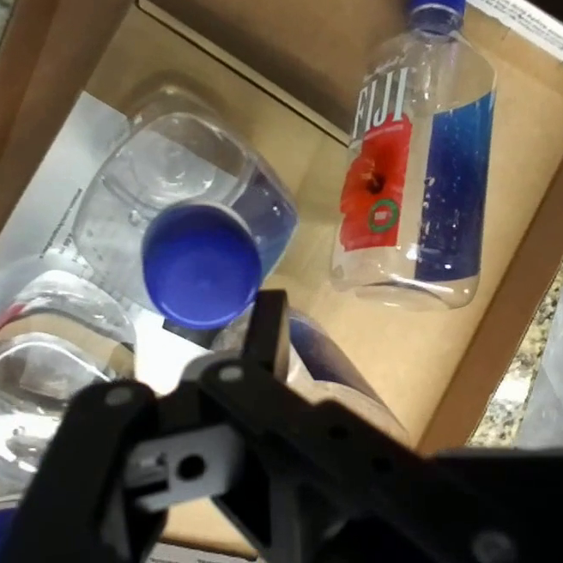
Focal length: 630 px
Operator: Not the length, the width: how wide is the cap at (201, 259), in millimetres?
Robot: 30 millimetres.
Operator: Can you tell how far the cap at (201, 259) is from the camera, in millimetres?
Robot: 158 millimetres.
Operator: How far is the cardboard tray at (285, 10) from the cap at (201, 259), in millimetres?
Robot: 229 millimetres.
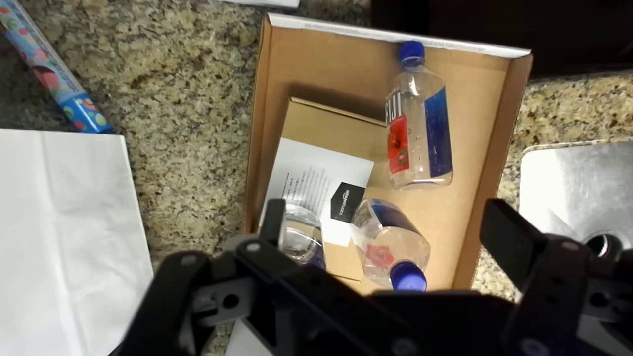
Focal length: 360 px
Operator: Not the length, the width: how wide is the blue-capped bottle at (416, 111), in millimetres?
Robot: 68 millimetres.
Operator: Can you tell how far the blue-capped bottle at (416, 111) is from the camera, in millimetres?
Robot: 402 millimetres.
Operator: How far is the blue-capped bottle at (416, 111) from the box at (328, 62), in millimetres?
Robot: 138 millimetres.
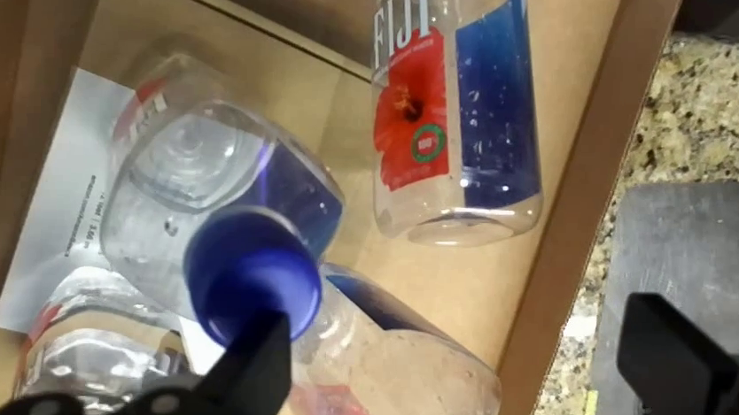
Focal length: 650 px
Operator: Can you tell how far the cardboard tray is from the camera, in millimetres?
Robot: 300 millimetres.
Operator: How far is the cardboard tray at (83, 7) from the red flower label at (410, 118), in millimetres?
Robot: 161 millimetres.
